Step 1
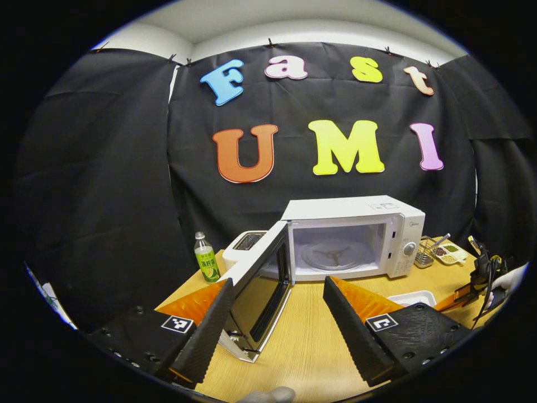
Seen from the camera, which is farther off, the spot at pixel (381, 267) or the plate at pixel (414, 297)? My answer is the spot at pixel (381, 267).
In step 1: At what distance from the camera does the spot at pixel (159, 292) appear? Roughly 66.8 centimetres from the viewpoint.
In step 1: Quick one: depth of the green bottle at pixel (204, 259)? That's 48.2 centimetres.
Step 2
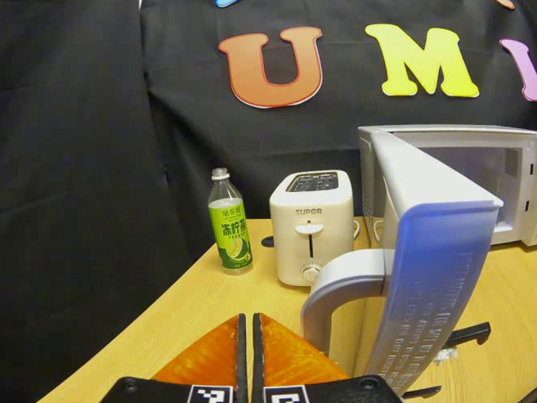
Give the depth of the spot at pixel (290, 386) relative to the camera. I'd say 6.6 centimetres.
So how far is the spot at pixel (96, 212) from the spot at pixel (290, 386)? It comes to 68.3 centimetres.
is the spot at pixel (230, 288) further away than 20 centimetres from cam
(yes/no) yes
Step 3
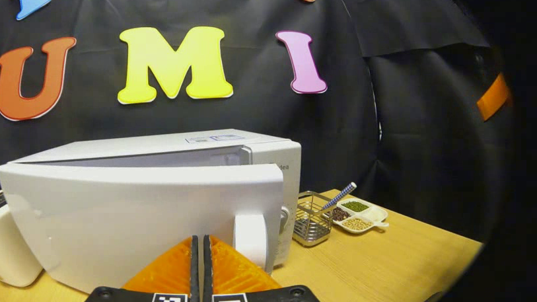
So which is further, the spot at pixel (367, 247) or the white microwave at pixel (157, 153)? It's the spot at pixel (367, 247).
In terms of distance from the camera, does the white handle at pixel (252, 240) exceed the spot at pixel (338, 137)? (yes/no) no
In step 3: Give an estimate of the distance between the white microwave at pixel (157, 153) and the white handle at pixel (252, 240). They're about 14.7 centimetres apart.
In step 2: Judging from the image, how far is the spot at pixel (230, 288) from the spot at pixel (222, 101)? That's roughly 55.7 centimetres.
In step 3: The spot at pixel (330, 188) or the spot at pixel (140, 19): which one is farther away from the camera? Looks like the spot at pixel (330, 188).
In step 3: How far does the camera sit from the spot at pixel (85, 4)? Approximately 31.9 centimetres.
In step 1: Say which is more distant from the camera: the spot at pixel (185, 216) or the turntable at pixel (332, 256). The more distant is the spot at pixel (185, 216).
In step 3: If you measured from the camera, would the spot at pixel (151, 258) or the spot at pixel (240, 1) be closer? The closer one is the spot at pixel (151, 258).
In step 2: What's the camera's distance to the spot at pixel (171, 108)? About 67.1 centimetres from the camera.
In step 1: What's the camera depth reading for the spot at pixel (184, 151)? It's about 75.4 centimetres away.
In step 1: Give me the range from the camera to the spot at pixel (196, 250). Depth: 48.1 centimetres.
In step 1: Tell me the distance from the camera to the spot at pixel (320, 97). Roughly 69.3 centimetres from the viewpoint.
